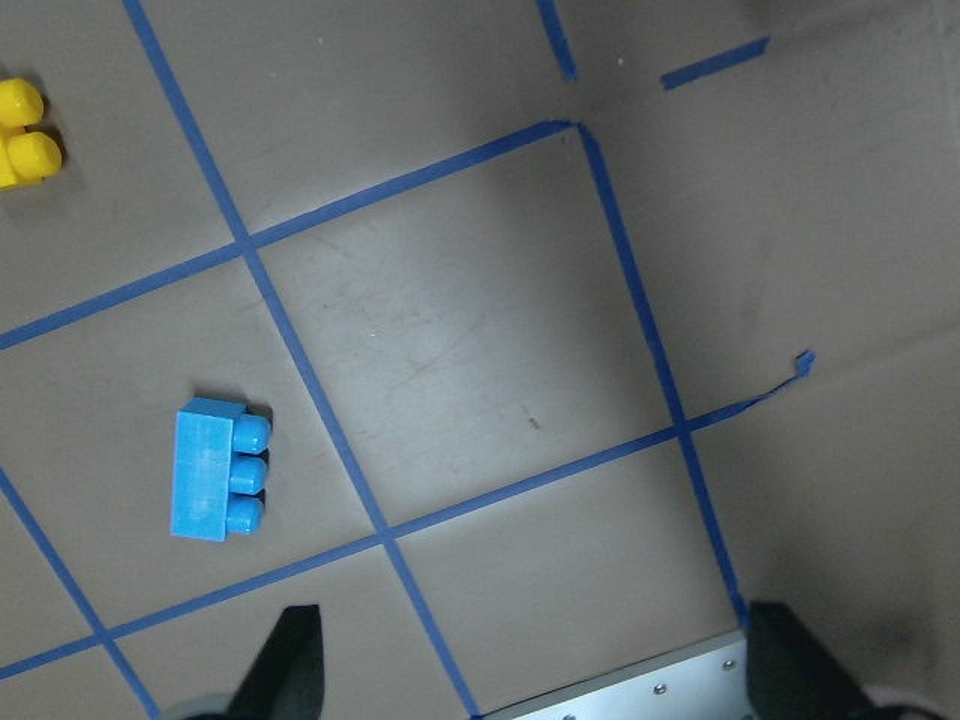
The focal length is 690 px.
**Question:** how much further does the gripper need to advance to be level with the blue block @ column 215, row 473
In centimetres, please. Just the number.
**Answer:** 28.2

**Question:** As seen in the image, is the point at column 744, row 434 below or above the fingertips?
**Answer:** above

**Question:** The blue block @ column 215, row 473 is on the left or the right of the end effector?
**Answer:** left

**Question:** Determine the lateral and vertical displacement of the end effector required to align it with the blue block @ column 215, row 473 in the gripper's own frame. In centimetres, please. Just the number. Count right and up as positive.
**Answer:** (-18.5, -4.4)

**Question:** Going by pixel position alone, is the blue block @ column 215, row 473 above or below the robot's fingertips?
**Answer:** above

